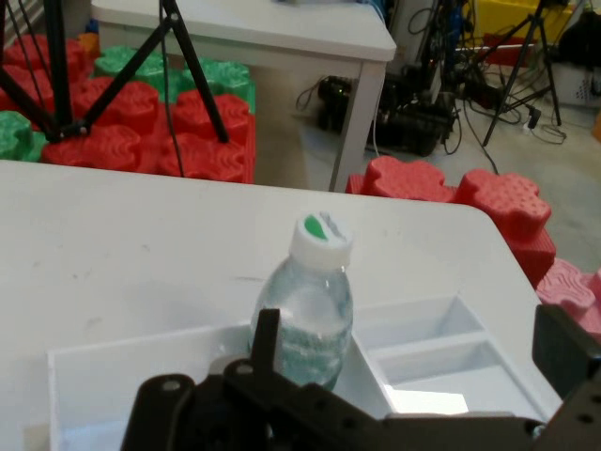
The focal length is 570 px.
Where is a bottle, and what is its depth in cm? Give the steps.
Pixel: (307, 287)
Opposite edges: (266, 283), (352, 311)
Size in the image = √((352 − 266)² + (311 − 283)²) = 90 px
Actual size ≈ 5.1 cm
Distance = focal length × actual size / size in the image = 570 × 5.1 / 90 = 32.3 cm
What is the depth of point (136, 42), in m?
1.092
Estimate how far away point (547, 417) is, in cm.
36.3
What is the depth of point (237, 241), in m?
0.581
